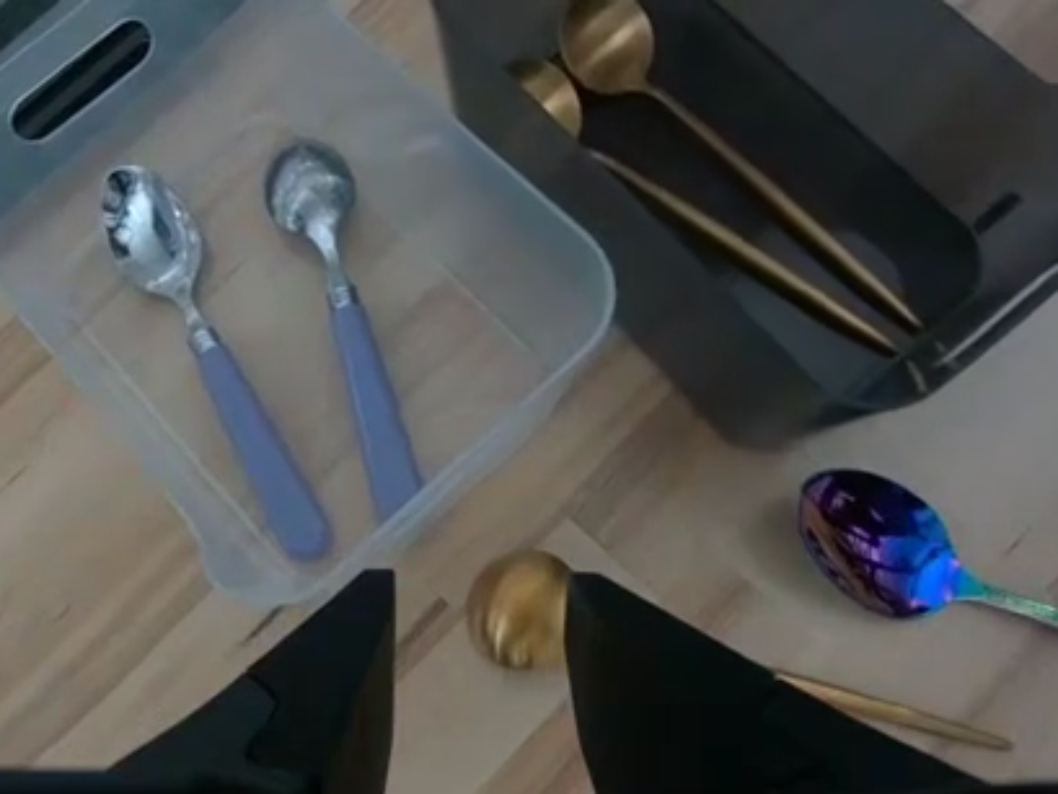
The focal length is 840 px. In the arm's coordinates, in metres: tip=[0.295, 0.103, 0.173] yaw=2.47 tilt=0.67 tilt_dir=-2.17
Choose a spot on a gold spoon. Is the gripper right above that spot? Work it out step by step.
Gold spoon: pixel (521, 616)
Going straight down, the gripper lands at: (482, 700)
Gap right in the image: about 0.014 m
Gap up in the image: about 0.026 m
Image right, in the arm's axes = (cos(yaw), sin(yaw)) = (cos(2.47), sin(2.47)) = (-0.783, 0.622)
Image up, in the arm's axes = (-sin(yaw), cos(yaw)) = (-0.622, -0.783)
Move = gap right * image right + gap up * image up = 0.014 * (-0.783, 0.622) + 0.026 * (-0.622, -0.783) = (-0.027, -0.012) m
Goal = tip + move = (0.295, 0.103) + (-0.027, -0.012) = (0.268, 0.091) m
Distance to move = sqrt((-0.027)^2 + (-0.012)^2) = 0.030 m
Lined up (within 0.02 m)? 0.030 >= 0.02, so no
